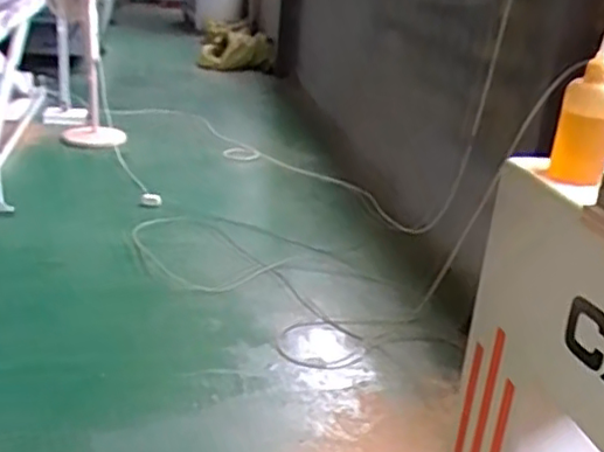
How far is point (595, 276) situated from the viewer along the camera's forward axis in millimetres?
655

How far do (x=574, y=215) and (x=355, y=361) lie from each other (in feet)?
6.724

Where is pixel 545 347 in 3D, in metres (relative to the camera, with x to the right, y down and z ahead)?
(0.259, 0.129, 0.755)

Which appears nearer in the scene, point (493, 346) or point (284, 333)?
point (493, 346)

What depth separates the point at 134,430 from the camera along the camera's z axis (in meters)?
2.243

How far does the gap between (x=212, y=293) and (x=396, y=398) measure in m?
0.918

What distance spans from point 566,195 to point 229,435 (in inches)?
69.86

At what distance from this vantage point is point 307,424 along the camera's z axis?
230.4 centimetres

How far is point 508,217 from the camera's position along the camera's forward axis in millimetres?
784

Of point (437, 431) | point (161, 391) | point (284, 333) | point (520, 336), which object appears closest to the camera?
point (520, 336)

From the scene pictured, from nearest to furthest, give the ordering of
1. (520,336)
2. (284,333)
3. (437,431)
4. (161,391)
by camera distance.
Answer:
(520,336)
(437,431)
(161,391)
(284,333)

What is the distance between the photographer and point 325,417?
232.3cm

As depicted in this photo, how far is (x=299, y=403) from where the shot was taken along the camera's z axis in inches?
94.58

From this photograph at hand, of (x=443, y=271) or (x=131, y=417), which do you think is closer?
(x=131, y=417)

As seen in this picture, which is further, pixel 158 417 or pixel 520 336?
pixel 158 417

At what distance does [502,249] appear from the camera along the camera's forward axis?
31.69 inches

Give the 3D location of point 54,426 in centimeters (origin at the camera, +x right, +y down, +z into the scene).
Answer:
(-77.7, 63.1, 227.3)

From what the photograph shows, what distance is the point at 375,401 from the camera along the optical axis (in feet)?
8.003

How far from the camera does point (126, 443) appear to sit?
85.80 inches

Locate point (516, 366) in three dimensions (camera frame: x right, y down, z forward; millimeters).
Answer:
(244, 159, 807)

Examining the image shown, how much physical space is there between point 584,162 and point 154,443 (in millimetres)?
1798

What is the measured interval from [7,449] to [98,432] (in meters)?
0.348

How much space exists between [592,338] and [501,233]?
182mm
